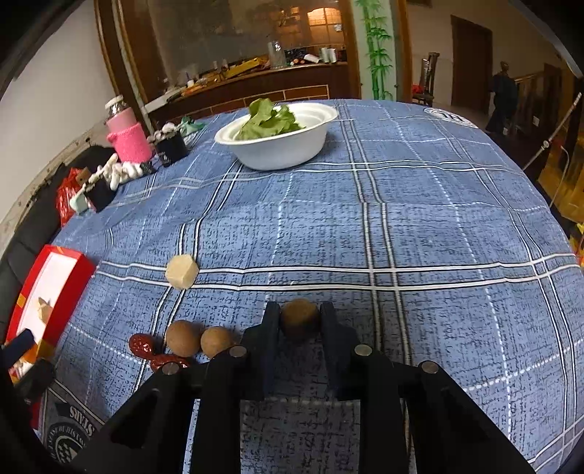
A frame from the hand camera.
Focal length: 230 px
Range to the point at 408,367 (cm)? Format: JSON
Answer:
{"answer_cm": 7.0}
How far from the camera would you say the point at 341,304 is (cm)? Format: JSON
Answer:
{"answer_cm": 13.2}
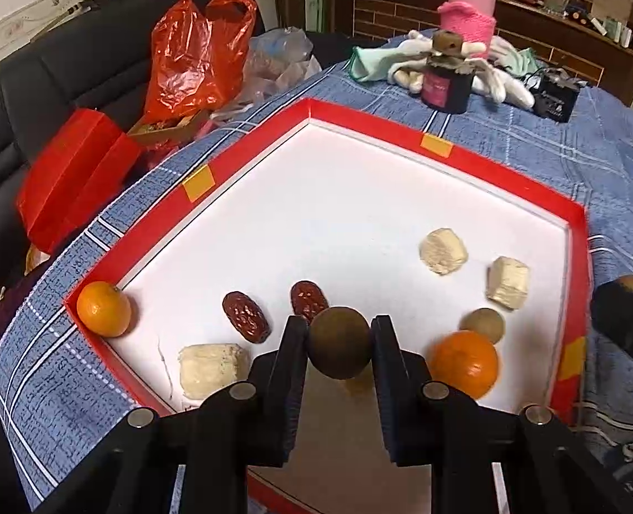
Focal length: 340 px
Range to the point at 479,399 (cm)? Format: JSON
Answer:
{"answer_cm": 13.7}
How far from the camera would you say the point at 537,80 is (cm)? Format: JSON
Answer:
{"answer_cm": 36.3}
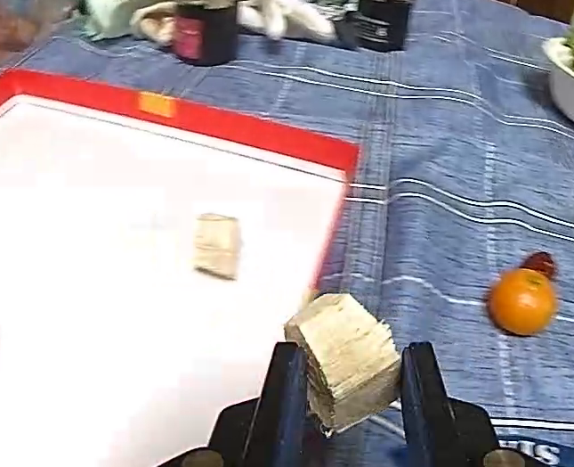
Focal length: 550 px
Range to the point at 543,0 (cm)? Format: JSON
Answer:
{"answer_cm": 110.4}
How far from the camera would you say the point at 558,59 is (cm)? Format: JSON
Answer:
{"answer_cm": 43.4}
